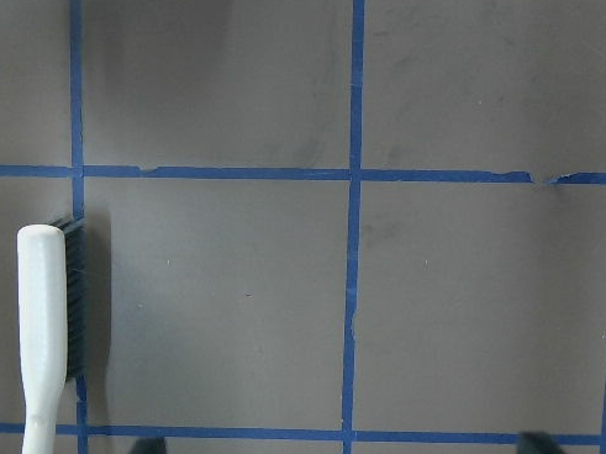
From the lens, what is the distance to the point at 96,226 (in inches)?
20.00

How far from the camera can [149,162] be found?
50.2 cm

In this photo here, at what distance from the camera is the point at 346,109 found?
19.53 inches

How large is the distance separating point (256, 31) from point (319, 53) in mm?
57

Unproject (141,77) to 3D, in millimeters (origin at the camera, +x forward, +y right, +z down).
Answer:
(495, -140, -130)

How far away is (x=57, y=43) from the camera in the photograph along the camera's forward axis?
49.2cm

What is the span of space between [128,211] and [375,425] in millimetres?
296

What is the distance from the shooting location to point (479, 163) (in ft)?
1.64

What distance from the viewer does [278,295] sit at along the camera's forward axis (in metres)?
0.51

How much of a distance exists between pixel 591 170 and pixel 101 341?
462 mm

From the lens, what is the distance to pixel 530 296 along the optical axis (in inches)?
20.03

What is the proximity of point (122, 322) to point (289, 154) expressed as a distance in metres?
0.21

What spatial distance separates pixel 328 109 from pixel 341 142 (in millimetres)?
31

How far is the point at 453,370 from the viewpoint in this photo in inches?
20.31

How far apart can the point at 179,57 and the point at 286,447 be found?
363mm

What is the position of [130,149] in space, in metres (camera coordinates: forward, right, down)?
(0.501, -0.152, -0.068)

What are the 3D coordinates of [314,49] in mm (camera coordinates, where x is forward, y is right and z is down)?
(492, 9, -152)

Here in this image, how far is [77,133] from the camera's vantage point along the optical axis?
50.0cm
